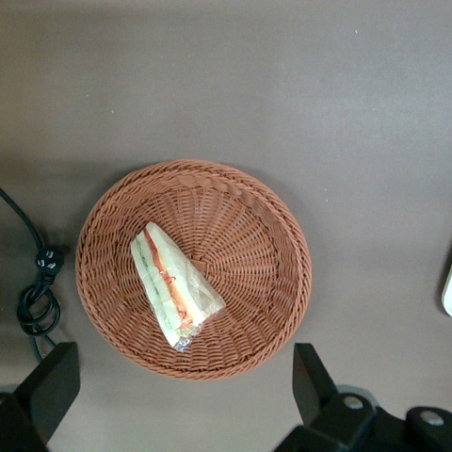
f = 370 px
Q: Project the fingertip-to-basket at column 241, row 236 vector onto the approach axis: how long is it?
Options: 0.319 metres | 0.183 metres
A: 0.319 metres
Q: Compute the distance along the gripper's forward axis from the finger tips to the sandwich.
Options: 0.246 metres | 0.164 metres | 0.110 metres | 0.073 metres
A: 0.246 metres
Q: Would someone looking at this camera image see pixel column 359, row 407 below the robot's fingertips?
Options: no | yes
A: yes
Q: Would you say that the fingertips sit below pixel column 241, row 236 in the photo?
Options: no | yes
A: yes
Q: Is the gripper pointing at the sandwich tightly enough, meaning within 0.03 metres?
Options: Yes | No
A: No
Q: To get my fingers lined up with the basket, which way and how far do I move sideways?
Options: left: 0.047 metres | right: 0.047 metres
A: right: 0.047 metres
